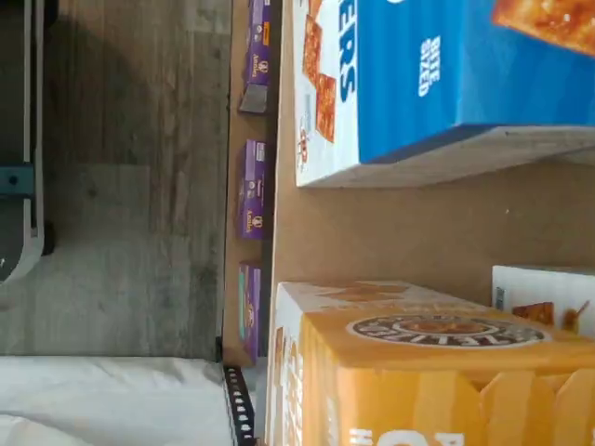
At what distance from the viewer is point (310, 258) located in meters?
0.332

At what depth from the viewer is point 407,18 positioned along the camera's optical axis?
15.6 cm

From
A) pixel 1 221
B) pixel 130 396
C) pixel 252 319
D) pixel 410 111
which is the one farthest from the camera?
pixel 130 396

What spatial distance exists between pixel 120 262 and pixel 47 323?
0.159 meters

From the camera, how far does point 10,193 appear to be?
640 millimetres

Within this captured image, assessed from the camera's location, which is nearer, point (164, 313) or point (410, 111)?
point (410, 111)

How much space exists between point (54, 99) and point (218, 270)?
0.412 meters

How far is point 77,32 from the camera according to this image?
0.990 meters

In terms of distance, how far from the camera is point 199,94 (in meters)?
1.030

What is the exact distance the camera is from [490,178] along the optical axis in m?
0.355

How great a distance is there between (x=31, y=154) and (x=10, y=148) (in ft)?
0.099

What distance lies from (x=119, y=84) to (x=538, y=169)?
0.832m

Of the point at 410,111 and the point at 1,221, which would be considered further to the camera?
the point at 1,221

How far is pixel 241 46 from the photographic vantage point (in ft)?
3.169

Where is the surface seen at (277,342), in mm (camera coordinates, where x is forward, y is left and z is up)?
(288, 14, -56)

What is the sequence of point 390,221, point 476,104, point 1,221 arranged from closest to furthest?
point 476,104 < point 390,221 < point 1,221

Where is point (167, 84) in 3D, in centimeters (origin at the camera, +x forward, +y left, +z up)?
(102.0, 24.9, 27.0)

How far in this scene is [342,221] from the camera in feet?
1.102

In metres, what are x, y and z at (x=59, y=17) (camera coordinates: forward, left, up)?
(0.984, 0.428, 0.376)

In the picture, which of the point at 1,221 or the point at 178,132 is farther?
the point at 178,132

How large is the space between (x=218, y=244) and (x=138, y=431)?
348 mm

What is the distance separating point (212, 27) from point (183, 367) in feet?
2.014

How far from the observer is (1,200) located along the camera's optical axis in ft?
2.164
